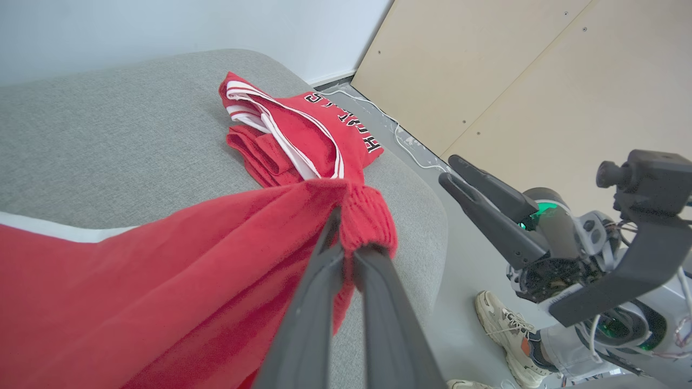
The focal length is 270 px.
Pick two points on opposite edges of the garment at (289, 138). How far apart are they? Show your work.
Physical size ≈ 19.8 cm
Endpoints: (233, 126), (374, 158)
Size in the image = √((374 - 233)² + (158 - 126)²) = 145 px
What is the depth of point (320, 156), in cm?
32.6
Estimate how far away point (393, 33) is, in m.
1.020
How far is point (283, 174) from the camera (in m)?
0.306
